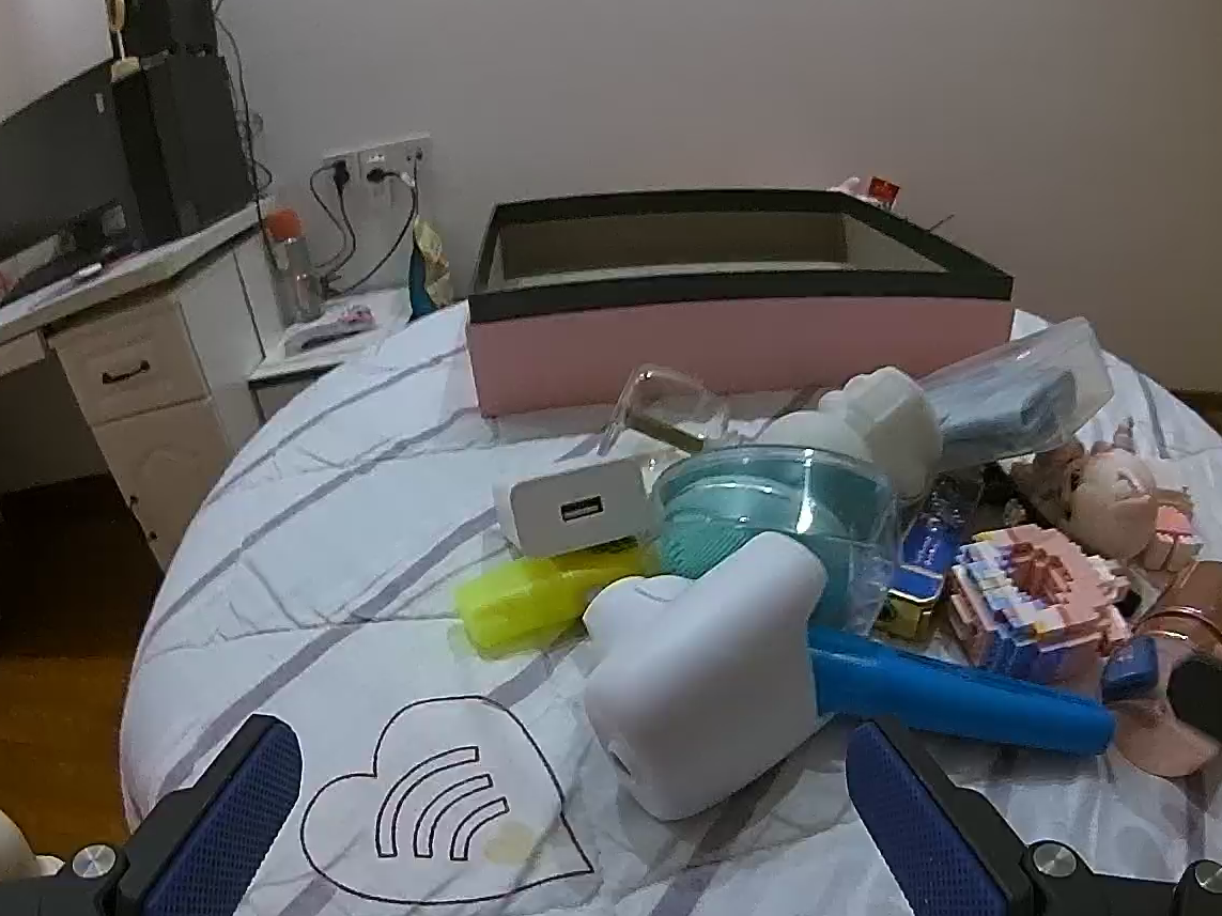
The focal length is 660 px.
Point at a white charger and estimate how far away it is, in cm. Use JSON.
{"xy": [592, 503], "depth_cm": 18.8}
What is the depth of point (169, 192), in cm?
91.8
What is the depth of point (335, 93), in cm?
110.7
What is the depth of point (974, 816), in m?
0.071
